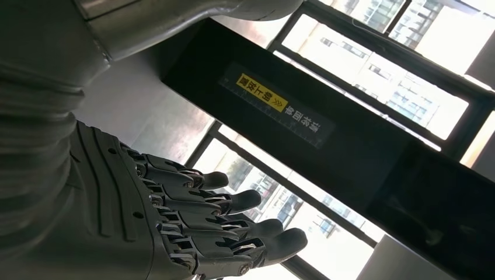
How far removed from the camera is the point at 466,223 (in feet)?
1.134

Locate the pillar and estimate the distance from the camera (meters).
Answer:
(304, 122), 0.394 meters

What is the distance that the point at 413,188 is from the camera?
362 millimetres

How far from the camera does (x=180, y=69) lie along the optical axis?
0.445 metres

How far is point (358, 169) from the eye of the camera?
14.74 inches

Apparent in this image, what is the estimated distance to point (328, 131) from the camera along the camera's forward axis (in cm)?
38.8

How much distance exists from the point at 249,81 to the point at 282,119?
8.4cm

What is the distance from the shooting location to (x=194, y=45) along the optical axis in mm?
448

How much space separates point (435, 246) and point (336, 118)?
218mm

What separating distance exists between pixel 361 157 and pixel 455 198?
0.133m

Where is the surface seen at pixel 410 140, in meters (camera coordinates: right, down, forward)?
(0.233, 0.003, 0.370)

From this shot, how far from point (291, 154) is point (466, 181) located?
0.785 ft

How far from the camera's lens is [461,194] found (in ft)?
1.154

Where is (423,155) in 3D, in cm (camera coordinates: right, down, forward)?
(24.7, 2.5, 36.5)

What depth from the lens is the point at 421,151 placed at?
14.43 inches
